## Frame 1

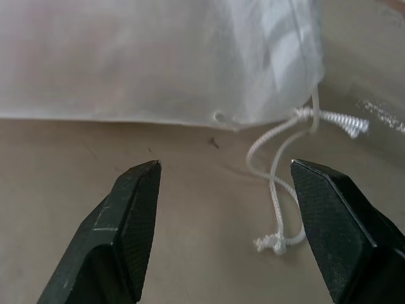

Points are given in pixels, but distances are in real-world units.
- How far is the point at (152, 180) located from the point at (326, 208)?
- 5.7 cm
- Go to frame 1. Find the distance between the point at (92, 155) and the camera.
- 13.2 cm
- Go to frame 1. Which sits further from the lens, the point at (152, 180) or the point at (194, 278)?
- the point at (194, 278)
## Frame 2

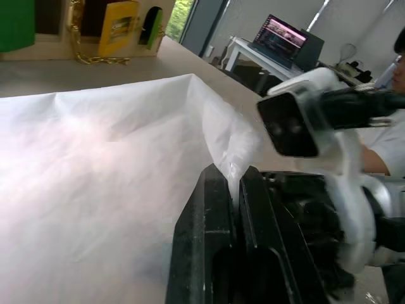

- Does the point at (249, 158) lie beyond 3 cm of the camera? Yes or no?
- yes
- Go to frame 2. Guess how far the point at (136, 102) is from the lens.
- 10.8 cm
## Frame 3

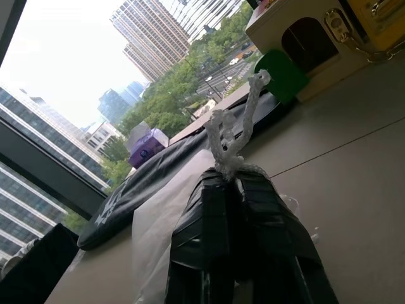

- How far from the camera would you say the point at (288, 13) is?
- 28.0 cm
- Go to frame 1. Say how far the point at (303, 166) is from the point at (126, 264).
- 6.9 cm
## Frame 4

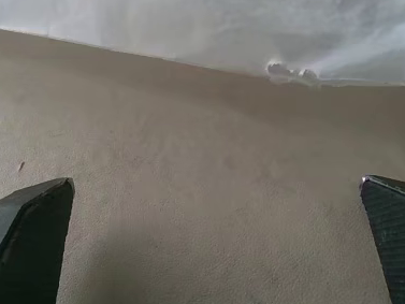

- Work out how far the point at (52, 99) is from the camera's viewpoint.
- 14.8 cm
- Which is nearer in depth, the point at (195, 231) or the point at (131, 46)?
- the point at (195, 231)
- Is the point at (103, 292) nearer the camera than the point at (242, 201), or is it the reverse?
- the point at (103, 292)
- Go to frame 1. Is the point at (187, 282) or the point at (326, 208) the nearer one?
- the point at (326, 208)
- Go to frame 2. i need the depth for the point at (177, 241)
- 6.2 cm
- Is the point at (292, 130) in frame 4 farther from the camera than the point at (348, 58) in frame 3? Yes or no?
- no
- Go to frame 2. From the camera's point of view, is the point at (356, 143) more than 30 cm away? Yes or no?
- no
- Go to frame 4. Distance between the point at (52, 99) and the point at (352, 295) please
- 11.4 cm
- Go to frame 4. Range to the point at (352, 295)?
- 9.7 cm
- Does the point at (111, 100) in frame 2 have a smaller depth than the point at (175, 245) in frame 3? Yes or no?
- no
